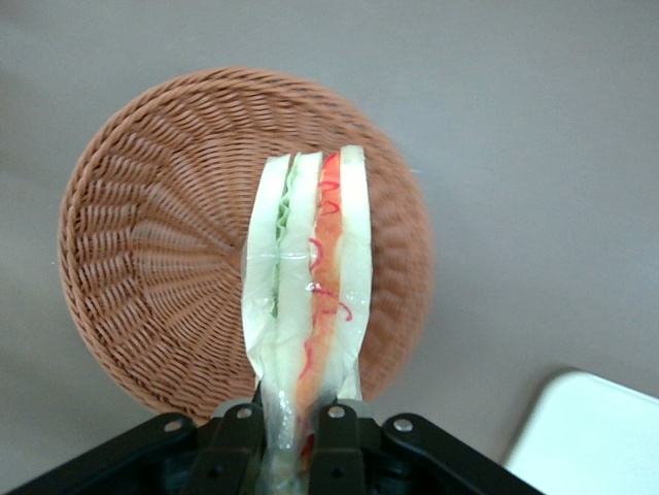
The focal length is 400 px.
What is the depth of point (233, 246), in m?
0.35
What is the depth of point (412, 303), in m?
0.30
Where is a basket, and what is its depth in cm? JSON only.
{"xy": [144, 259], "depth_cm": 35.4}
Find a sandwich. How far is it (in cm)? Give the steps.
Pixel: (309, 299)
Opposite edges: (242, 320), (368, 320)
Span in pixels = 368 - 242 = 126 px
Real span ~ 4.5 cm
Depth = focal length * real span / span in pixels = 400 * 4.5 / 126 = 14.3 cm
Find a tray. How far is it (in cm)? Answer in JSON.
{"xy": [591, 438], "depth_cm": 37.4}
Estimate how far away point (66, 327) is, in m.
0.38
